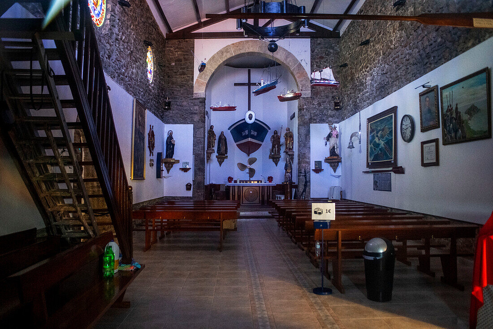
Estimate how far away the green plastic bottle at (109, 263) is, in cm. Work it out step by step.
Edge pixels: (108, 245), (108, 278)
True span ≈ 30.8 cm
Span in the image = 278 − 245 = 33 px
Focal length ≈ 310 px
Depth = focal length × true span / span in the image = 310 × 30.8 / 33 = 289.3 cm
